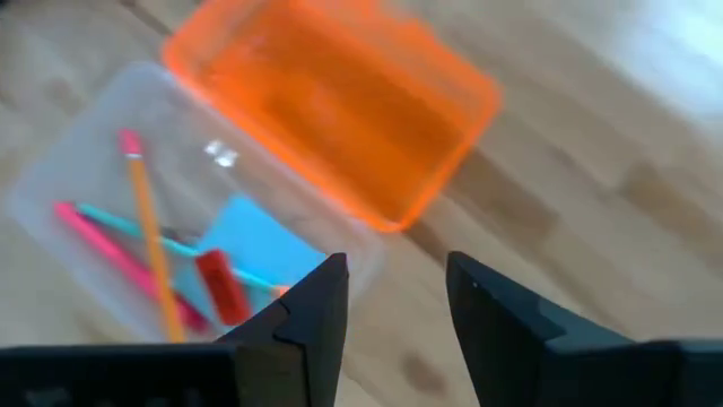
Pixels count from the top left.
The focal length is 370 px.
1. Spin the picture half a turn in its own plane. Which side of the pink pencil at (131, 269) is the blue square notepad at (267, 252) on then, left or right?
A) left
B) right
A) left
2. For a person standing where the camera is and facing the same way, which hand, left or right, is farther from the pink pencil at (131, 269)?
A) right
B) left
A) right
